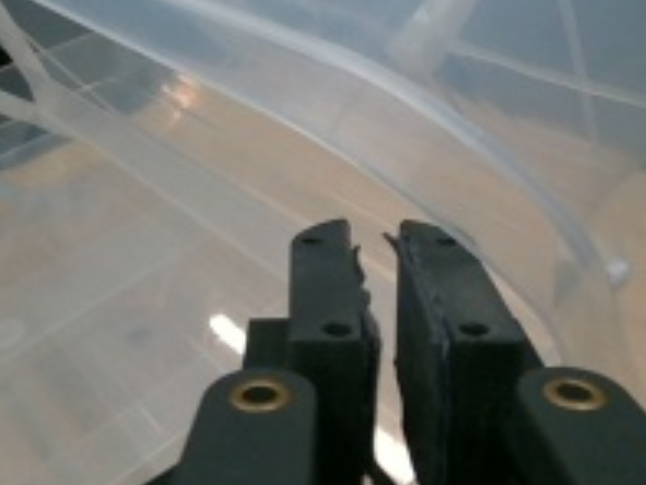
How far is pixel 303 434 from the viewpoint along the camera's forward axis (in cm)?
6.6

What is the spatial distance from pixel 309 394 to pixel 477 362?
1.9 centimetres

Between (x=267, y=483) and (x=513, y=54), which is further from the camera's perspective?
(x=513, y=54)

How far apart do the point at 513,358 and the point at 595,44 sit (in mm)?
82

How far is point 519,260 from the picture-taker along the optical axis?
10.4cm

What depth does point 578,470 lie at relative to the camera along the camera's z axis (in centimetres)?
6.2

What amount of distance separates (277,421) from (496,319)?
29 millimetres

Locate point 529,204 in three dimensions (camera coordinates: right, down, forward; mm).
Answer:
(29, -5, 99)

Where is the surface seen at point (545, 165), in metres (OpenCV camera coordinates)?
(0.041, -0.014, 0.129)

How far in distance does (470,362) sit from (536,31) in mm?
74

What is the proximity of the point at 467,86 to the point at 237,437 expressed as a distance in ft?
0.246

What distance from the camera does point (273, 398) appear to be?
0.073 m

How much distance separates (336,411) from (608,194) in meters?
0.093

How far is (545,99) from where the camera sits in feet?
0.420

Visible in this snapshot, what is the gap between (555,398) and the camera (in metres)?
0.072

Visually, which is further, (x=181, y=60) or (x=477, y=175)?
(x=181, y=60)

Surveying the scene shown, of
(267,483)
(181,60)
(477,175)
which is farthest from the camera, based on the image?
(181,60)

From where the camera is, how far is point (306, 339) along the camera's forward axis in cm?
7.9

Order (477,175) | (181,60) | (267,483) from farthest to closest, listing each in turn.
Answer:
(181,60) → (477,175) → (267,483)

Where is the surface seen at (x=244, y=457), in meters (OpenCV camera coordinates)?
(-0.007, 0.019, 0.063)

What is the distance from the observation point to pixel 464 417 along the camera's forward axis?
7.9 cm

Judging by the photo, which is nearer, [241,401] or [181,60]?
[241,401]

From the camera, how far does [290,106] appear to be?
0.345 feet
